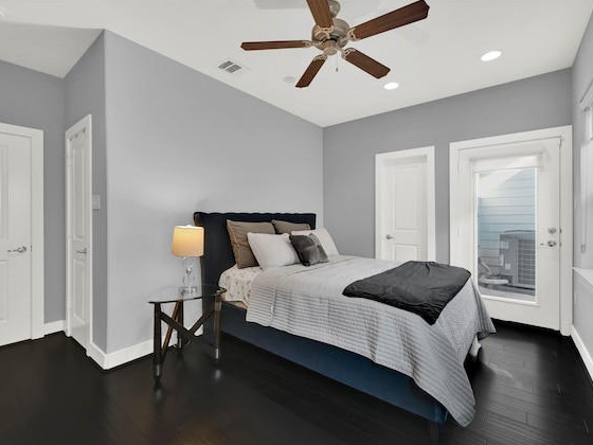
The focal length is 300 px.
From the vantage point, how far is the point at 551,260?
3.29 meters

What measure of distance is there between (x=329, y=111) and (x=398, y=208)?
175 centimetres

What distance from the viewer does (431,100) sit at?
397 cm

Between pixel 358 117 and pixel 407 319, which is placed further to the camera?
pixel 358 117

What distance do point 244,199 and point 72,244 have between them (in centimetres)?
186

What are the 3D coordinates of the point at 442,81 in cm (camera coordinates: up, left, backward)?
(161, -166, -343)

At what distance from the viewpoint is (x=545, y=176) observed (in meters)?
3.31

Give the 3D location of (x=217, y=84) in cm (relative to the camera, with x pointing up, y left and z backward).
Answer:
(157, 90, -340)

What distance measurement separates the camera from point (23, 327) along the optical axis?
299 centimetres

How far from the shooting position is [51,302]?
3.19m

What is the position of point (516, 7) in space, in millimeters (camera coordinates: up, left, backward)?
(1615, -1654, -2271)

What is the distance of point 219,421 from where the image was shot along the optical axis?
5.93 ft

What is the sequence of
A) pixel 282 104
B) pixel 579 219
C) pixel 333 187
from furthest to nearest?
pixel 333 187 > pixel 282 104 > pixel 579 219

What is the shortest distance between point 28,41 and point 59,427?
3057 millimetres

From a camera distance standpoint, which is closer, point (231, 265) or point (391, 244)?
point (231, 265)

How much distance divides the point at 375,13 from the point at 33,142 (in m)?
3.47

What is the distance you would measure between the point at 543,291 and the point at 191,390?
3690mm

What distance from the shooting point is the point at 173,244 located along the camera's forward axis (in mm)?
2629

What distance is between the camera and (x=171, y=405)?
1962 millimetres

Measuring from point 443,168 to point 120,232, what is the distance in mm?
3766

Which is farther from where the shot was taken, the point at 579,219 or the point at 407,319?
the point at 579,219

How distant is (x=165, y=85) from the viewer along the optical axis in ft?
9.48

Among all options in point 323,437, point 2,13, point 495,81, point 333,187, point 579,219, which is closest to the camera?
point 323,437
